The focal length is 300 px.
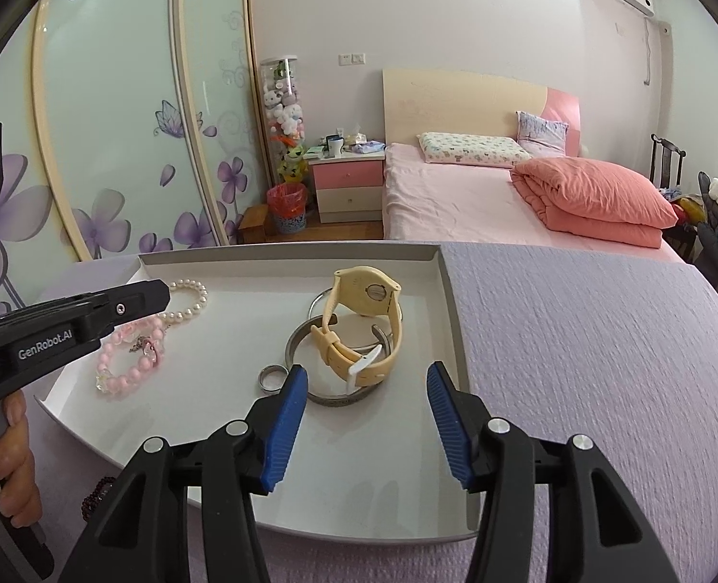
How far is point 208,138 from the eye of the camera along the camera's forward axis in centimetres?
124.5

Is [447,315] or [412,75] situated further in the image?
[412,75]

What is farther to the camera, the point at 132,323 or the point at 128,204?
the point at 128,204

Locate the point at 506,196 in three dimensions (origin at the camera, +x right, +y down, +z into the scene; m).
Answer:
(0.644, -0.423, 1.141)

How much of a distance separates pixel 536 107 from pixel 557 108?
0.621 feet

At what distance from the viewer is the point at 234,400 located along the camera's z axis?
0.169 metres

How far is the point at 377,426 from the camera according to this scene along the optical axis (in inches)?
5.96

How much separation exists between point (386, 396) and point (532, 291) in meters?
0.164

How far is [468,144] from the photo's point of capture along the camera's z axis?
1.502 m

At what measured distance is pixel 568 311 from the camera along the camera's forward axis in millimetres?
207

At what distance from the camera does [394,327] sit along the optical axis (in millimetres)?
176

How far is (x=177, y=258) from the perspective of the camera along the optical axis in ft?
0.888

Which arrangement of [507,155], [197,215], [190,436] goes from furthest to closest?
[507,155], [197,215], [190,436]

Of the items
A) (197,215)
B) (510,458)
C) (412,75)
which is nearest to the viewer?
(510,458)

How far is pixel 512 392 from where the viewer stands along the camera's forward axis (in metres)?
0.160

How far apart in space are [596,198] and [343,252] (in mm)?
1044

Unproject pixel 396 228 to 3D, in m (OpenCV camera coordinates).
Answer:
(0.129, -0.218, 1.001)

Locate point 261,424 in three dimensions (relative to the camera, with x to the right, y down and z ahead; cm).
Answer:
(-2.9, 4.0, 7.9)

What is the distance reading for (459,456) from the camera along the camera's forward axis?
0.234ft

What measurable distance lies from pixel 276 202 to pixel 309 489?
5.953 ft

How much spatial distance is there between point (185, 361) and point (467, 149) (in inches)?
65.59

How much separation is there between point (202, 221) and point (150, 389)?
4.547 feet

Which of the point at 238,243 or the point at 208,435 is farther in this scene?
the point at 238,243
